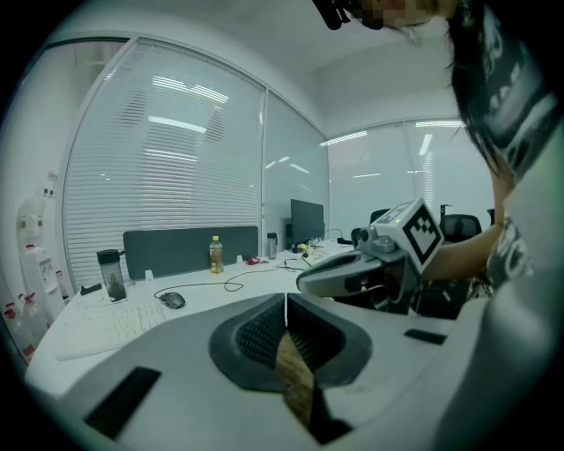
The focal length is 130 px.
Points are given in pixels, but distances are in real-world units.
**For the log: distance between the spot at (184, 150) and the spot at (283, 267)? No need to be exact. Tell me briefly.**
Somewhere around 93 cm.

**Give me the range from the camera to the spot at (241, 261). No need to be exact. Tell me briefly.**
87 cm or so.

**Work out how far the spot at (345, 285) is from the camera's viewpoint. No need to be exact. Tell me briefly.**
Maybe 14 cm.

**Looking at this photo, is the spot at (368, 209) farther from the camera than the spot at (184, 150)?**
yes

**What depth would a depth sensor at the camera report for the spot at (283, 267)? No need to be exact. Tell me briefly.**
Around 82 cm.

